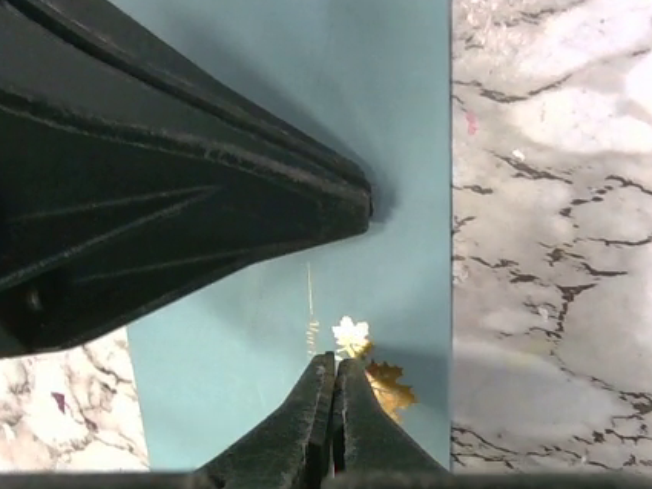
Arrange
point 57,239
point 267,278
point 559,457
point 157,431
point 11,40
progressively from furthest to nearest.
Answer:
point 157,431
point 267,278
point 559,457
point 57,239
point 11,40

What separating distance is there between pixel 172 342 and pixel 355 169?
9.2cm

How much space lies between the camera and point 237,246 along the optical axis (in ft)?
0.444

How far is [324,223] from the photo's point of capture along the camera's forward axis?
5.33 inches

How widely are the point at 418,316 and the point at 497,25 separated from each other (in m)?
0.068

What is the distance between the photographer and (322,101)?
0.486ft

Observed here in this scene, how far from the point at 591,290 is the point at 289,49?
0.090 meters

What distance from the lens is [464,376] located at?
0.146 metres

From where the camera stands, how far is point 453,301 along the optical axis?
0.469 ft

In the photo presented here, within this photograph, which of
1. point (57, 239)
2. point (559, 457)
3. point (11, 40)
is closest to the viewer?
point (11, 40)

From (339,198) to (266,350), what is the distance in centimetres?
6.3

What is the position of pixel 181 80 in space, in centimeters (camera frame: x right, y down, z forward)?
(-2.6, -3.0, 11.4)

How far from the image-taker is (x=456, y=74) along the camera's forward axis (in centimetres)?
13.1

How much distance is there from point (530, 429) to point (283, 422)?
0.071 m

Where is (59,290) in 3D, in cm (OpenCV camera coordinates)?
(-5.6, 1.0, 12.9)

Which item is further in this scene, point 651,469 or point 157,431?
point 157,431

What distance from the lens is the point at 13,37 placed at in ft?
0.298

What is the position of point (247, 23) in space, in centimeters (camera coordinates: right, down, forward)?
(-1.9, -5.4, 15.4)

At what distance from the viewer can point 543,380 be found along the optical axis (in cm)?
13.6

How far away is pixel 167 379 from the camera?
0.199 m

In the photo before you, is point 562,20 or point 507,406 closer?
point 562,20

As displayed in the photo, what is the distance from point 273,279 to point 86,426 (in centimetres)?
11.6

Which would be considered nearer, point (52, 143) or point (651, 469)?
point (52, 143)
